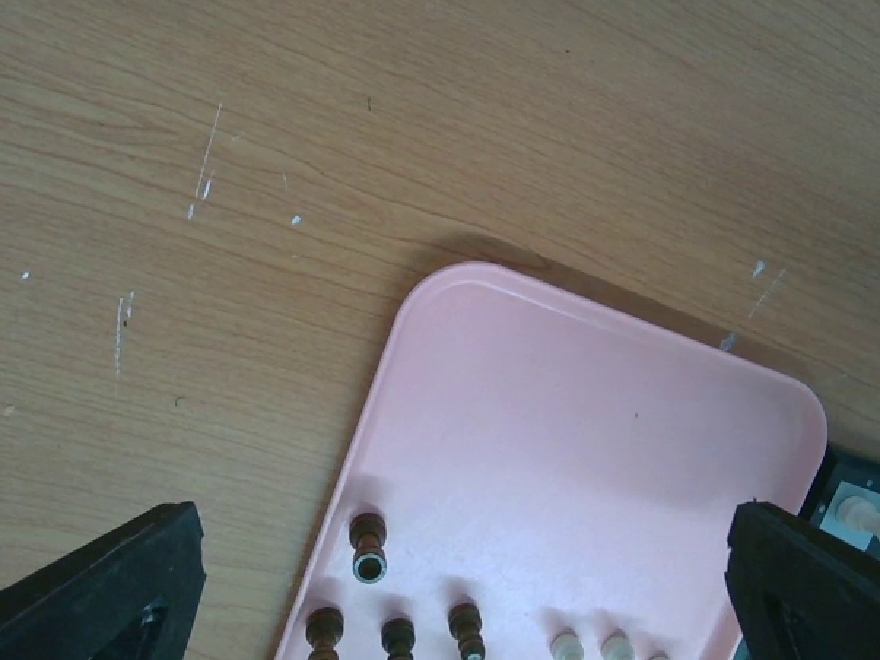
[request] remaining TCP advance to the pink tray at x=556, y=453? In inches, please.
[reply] 5.7
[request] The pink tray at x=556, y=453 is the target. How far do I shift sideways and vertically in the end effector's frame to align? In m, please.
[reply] right by 0.043 / down by 0.091
